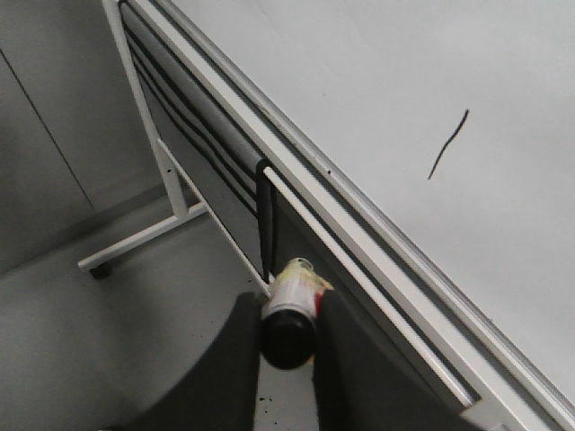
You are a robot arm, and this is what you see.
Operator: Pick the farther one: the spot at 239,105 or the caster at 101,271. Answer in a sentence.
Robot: Of the spot at 239,105 and the caster at 101,271, the more remote from the camera is the caster at 101,271.
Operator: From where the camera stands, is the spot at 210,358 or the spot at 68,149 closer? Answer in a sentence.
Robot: Of the spot at 68,149 and the spot at 210,358, the one nearer the lens is the spot at 210,358.
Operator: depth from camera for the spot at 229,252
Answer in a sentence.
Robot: From the lens, the spot at 229,252 is about 129.3 cm away.
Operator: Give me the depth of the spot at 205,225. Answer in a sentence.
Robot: In camera coordinates, the spot at 205,225 has a depth of 134.5 cm.
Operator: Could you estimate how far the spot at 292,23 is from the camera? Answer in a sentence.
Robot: The spot at 292,23 has a depth from the camera of 30.6 cm.
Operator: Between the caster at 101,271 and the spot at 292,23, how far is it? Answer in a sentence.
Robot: Going straight from the spot at 292,23 to the caster at 101,271 covers 111.6 cm.
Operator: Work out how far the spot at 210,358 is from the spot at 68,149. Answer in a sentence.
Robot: Measured in 3D, the distance from the spot at 210,358 to the spot at 68,149 is 106.9 cm.
